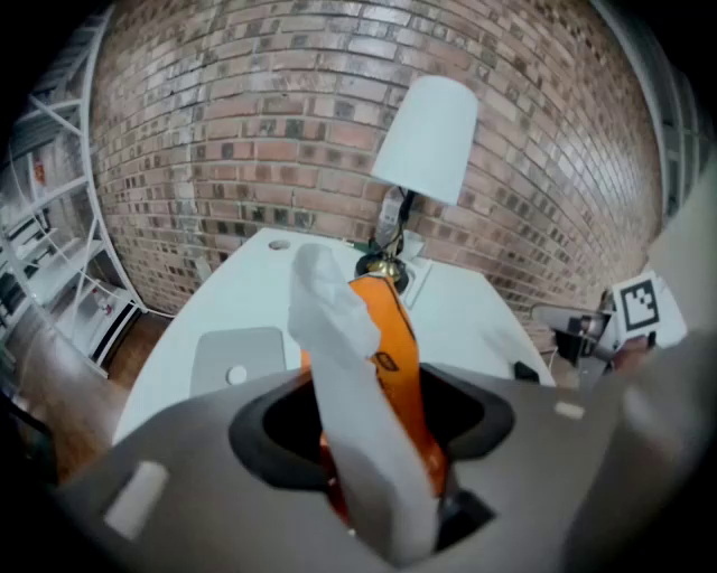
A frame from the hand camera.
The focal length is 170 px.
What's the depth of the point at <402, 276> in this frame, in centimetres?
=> 38.9 centimetres
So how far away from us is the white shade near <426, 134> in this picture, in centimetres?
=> 17.1 centimetres
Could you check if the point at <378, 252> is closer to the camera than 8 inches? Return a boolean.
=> false
